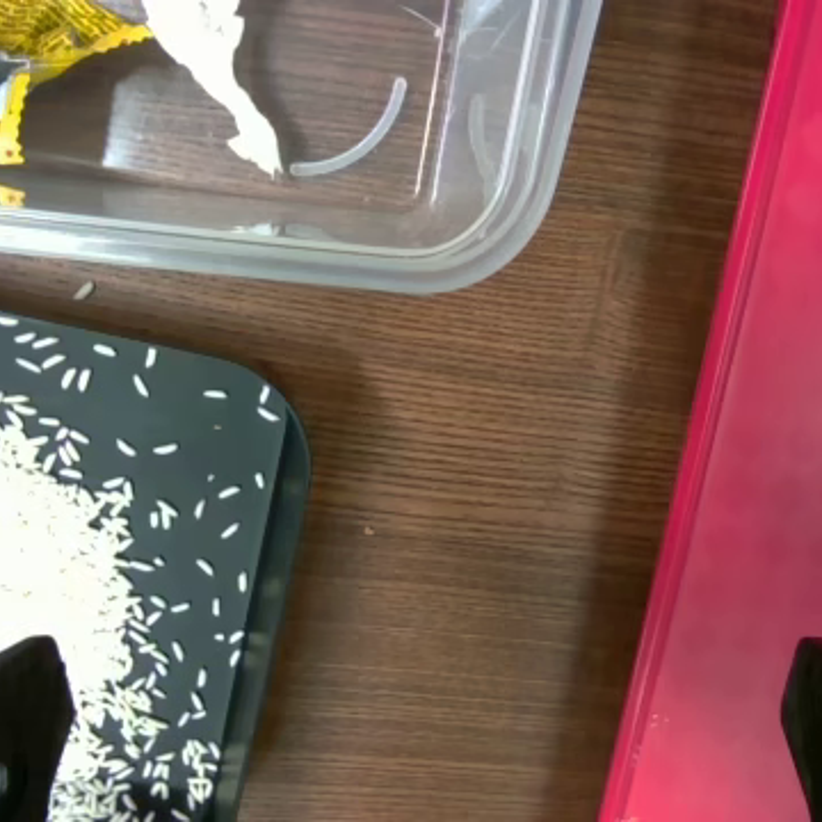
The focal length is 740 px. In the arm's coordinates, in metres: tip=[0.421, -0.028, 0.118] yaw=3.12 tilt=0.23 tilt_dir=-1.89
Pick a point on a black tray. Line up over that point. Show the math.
Black tray: at (236, 434)
Going straight down, the gripper lands at: (399, 427)
Offset right in the image ≈ -0.047 m
Offset up in the image ≈ -0.001 m
Image right, in the arm's axes = (cos(yaw), sin(yaw)) = (cos(3.12), sin(3.12)) = (-1.000, 0.022)
Image up, in the arm's axes = (-sin(yaw), cos(yaw)) = (-0.022, -1.000)
Move = offset right × image right + offset up × image up = -0.047 × (-1.000, 0.022) + (-0.001) × (-0.022, -1.000) = (0.047, 0.000) m
Goal = tip + move = (0.421, -0.028) + (0.047, 0.000) = (0.468, -0.028) m
Length of the move = √(0.047² + 0.000²) = 0.047 m
Lined up before the move (within 0.02 m)? 0.047 ≥ 0.02, so no
